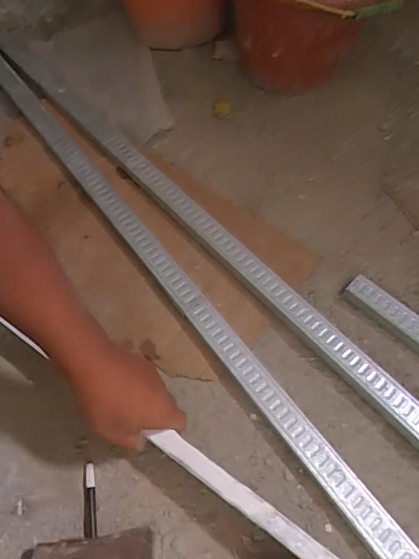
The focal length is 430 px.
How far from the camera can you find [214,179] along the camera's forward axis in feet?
2.206

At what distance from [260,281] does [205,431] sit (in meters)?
0.192

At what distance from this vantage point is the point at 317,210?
61.9cm

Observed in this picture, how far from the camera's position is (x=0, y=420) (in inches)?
20.23

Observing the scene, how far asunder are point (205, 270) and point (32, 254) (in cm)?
30.7

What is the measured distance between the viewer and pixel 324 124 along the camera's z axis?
710mm

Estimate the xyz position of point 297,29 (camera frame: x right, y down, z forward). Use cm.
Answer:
(12.5, -35.4, 59.0)

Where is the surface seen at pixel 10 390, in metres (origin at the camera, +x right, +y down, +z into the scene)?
(-0.239, 0.133, 0.528)

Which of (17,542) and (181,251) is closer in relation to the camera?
(17,542)

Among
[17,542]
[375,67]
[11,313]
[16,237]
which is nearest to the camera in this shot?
[16,237]

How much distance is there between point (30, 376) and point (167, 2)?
0.646 meters

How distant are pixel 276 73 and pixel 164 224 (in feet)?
1.094

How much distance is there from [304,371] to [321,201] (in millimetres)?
253

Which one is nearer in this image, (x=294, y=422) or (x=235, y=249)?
(x=294, y=422)

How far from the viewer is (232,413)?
506mm

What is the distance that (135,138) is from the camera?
0.700m

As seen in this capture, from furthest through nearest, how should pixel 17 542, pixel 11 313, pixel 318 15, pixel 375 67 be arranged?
pixel 375 67 → pixel 318 15 → pixel 17 542 → pixel 11 313

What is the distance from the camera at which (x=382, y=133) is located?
0.684 metres

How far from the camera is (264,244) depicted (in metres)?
0.597

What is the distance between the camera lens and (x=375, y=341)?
53.3 cm

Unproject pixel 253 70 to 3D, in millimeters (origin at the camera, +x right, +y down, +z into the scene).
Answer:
(76, -361, 726)

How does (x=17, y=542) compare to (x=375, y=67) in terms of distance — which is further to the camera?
(x=375, y=67)

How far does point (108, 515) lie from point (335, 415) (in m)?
0.266
